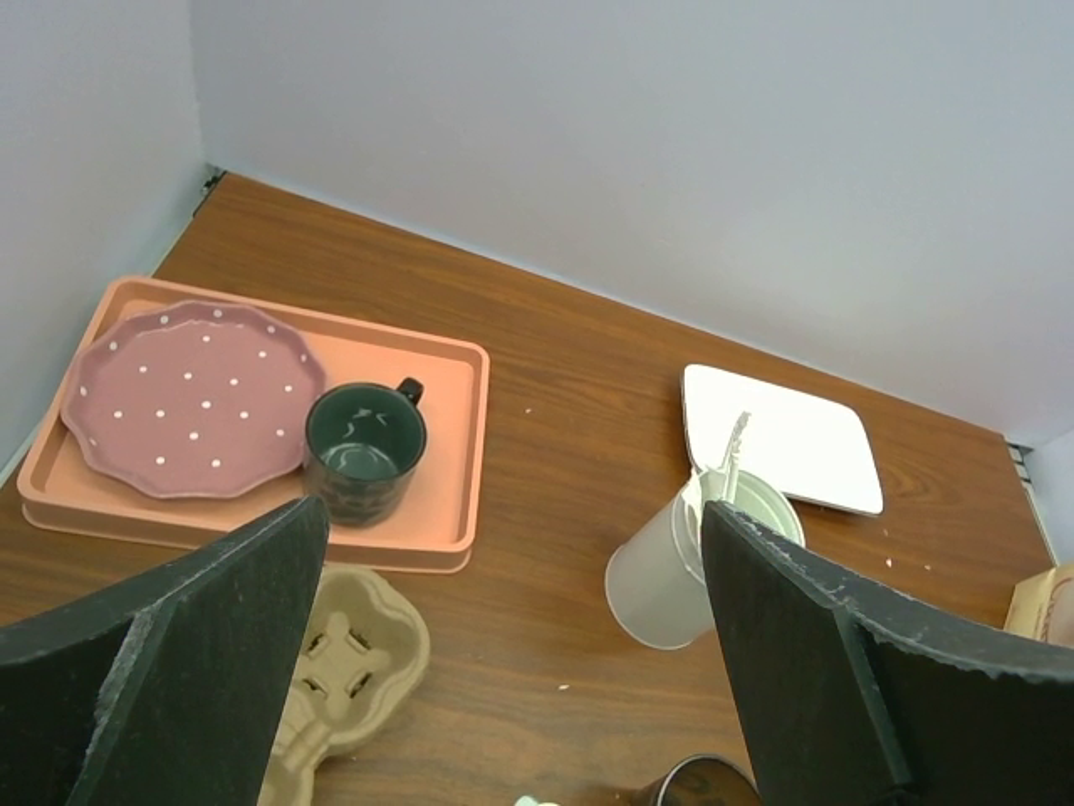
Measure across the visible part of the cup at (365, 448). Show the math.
Real span ≈ 11.6 cm
Edge pixels: (365, 383), (365, 526)
Span in pixels = 526 − 383 = 143 px
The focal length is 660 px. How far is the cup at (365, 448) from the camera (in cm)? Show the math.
Distance = focal length × real span / span in pixels = 660 × 11.6 / 143 = 53.5 cm
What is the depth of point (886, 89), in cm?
60.9
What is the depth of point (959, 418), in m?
0.935
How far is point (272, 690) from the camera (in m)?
0.119
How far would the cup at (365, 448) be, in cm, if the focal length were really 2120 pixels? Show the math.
Distance = focal length × real span / span in pixels = 2120 × 11.6 / 143 = 172.0 cm
